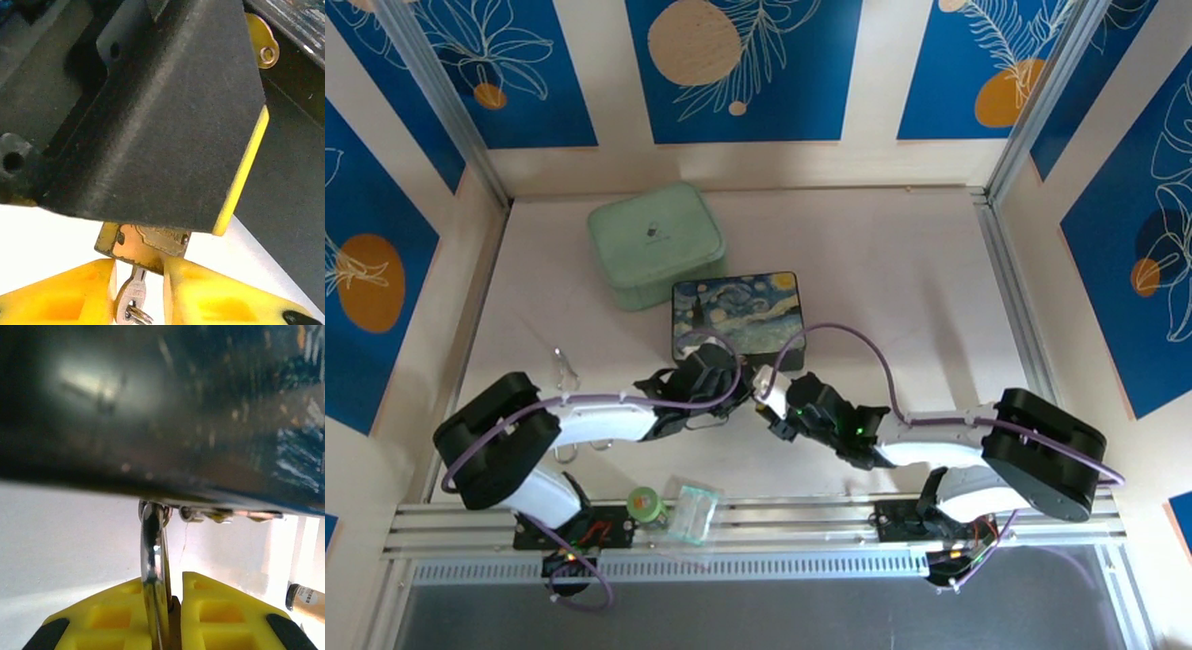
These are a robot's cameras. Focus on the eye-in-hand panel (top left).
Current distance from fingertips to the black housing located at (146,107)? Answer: I'd put it at 2.3 inches.
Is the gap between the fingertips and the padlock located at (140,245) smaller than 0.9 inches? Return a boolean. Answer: true
